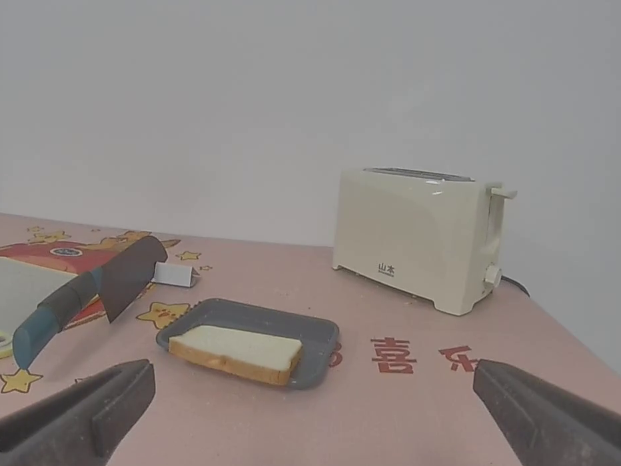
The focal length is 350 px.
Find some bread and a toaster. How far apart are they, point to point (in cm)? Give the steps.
Bread: pixel (252, 355), depth ≈ 26.0 cm
Toaster: pixel (412, 231), depth ≈ 42.5 cm
Offset in the image plane ≈ 19.1 cm
Depth offset = 42.5 - 26.0 = 16.5 cm
Distance = sqrt(offset in the image plane^2 + depth offset^2) = sqrt(19.1^2 + 16.5^2) = 25.2 cm
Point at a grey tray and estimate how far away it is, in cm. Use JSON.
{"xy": [319, 334], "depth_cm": 34.0}
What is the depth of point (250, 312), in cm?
36.7
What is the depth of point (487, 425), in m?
0.21
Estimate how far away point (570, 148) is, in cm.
59.4
